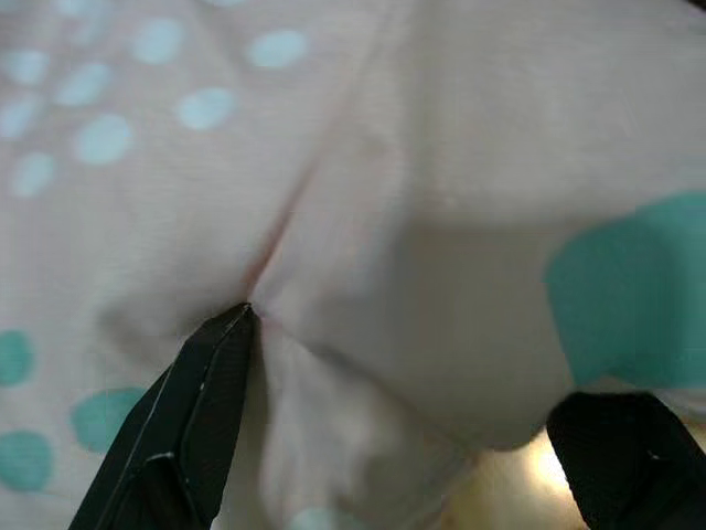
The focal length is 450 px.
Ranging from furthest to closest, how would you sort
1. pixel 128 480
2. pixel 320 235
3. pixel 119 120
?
pixel 119 120 > pixel 320 235 > pixel 128 480

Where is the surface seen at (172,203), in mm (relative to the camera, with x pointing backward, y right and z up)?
(-97, -39, 12)

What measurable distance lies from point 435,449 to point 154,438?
0.169 ft

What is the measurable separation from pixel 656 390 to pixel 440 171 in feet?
0.160

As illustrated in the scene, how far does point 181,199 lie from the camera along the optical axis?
0.097 metres

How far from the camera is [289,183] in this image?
0.091 meters

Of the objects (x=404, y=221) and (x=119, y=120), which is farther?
(x=119, y=120)

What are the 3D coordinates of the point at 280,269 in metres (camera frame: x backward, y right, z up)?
(-0.094, -0.015, -0.002)

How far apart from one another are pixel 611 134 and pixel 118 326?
4.12 inches

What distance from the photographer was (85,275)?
0.105 m

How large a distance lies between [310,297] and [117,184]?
0.176 feet

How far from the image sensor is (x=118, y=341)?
100mm

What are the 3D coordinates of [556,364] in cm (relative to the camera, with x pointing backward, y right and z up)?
(-7.2, 3.3, -1.7)

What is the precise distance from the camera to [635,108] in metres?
0.072

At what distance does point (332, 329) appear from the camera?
8.9cm

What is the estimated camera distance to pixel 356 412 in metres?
0.090

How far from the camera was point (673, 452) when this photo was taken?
66 millimetres

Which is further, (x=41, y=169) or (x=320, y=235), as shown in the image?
(x=41, y=169)

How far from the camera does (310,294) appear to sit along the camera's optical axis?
0.090m

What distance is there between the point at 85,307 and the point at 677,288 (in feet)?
0.373

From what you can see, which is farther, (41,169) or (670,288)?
(41,169)

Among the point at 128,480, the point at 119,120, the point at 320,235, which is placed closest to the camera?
the point at 128,480

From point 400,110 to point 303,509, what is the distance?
0.276 feet
